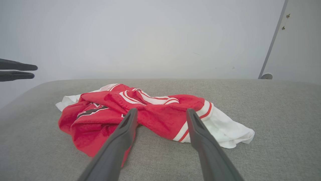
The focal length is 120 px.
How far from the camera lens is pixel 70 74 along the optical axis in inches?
28.77

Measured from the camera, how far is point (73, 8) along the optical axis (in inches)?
19.10

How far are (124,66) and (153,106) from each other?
477mm

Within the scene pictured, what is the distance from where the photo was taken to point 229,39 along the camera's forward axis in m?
0.429

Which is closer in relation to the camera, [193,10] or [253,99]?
[253,99]

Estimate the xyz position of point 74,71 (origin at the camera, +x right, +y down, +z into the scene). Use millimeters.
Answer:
(-505, -162, 707)

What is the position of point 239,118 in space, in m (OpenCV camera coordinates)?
(0.146, 0.035, 0.227)

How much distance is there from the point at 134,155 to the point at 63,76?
0.825 metres

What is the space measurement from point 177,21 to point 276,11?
30.4 cm

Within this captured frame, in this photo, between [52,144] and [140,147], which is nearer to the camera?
[140,147]

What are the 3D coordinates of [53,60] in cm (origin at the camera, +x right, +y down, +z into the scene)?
(-62.1, -22.4, 69.2)

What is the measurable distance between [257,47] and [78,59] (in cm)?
80.4

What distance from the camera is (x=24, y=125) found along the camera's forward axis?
0.999 ft

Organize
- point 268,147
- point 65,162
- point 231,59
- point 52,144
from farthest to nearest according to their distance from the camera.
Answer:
1. point 231,59
2. point 52,144
3. point 65,162
4. point 268,147

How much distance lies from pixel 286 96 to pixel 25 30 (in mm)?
1113

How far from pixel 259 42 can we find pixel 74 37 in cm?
76.7

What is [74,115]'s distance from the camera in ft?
0.769

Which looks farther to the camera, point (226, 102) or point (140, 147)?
point (226, 102)

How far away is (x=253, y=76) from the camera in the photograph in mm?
488

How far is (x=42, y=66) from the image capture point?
29.49 inches

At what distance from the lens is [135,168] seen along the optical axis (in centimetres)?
18.4

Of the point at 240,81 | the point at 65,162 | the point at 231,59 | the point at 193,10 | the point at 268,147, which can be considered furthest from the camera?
the point at 231,59

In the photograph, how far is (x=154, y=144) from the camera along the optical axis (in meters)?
0.209
